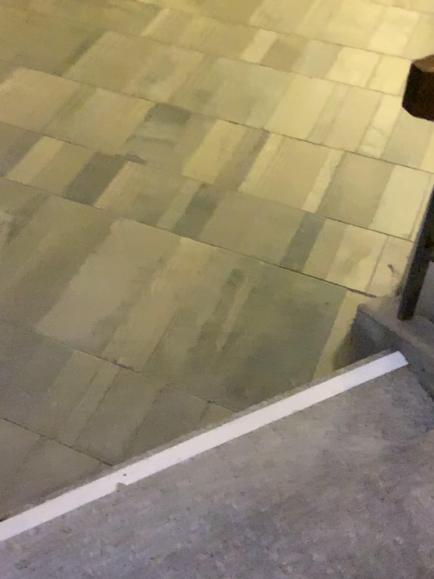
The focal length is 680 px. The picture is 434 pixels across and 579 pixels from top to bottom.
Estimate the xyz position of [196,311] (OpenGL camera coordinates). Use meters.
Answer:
(-0.07, -0.08, -2.30)

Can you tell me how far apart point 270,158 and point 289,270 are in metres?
0.60

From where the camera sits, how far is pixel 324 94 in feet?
10.0

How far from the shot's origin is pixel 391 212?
8.47 ft

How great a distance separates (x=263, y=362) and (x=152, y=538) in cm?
71

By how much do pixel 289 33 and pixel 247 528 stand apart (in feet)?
8.49

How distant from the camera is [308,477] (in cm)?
173

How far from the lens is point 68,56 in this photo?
3265mm

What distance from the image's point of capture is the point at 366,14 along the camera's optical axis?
3473mm

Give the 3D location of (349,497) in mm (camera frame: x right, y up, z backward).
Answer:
(306, -477, -1585)

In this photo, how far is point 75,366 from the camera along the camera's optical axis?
7.07 feet

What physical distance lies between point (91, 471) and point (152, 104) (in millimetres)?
1737

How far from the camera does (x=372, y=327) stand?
2.21 m

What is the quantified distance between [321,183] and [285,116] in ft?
1.45

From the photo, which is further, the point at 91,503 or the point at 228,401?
the point at 228,401

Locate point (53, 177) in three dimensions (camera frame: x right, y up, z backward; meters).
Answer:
(-0.66, 0.45, -2.71)

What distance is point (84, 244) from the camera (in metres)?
2.49

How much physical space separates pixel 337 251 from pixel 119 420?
100cm

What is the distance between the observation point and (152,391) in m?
2.10
